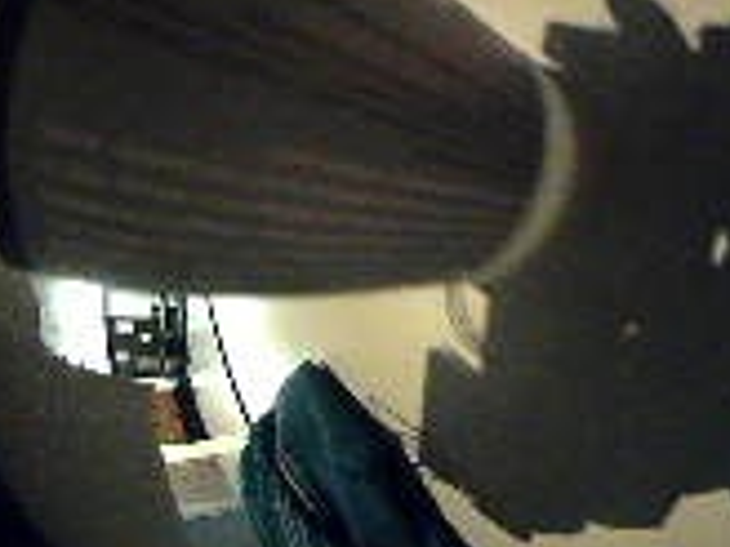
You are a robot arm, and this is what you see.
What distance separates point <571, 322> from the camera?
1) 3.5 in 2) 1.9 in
1)
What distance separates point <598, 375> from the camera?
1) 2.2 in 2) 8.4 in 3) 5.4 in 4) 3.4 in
4)
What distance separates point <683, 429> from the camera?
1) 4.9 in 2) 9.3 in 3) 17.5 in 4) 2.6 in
4)
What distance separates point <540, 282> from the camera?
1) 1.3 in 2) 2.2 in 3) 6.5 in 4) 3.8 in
4)
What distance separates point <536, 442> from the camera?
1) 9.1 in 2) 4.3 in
2)
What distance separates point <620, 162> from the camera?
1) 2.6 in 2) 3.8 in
1)
